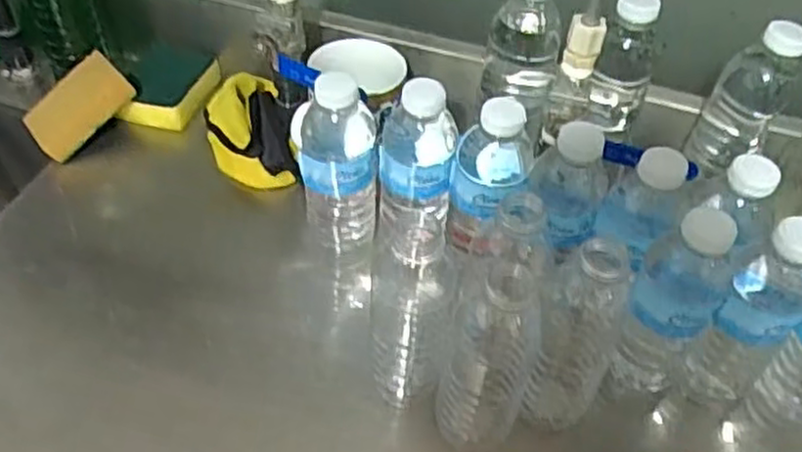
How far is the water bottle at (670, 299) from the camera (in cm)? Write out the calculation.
Edge pixels: (709, 207), (624, 393)
True size: about 14.3 cm
Size in pixels = sqrt((709 - 624)^2 + (393 - 207)^2) = 205 px
Focal length: about 740 px
Depth = focal length * true size / size in pixels = 740 * 14.3 / 205 = 51.6 cm
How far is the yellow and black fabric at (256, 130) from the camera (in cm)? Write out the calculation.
Edge pixels: (250, 73), (251, 188)
True size: about 11.2 cm
Size in pixels = sqrt((251 - 250)^2 + (188 - 73)^2) = 115 px
Depth = focal length * true size / size in pixels = 740 * 11.2 / 115 = 72.1 cm
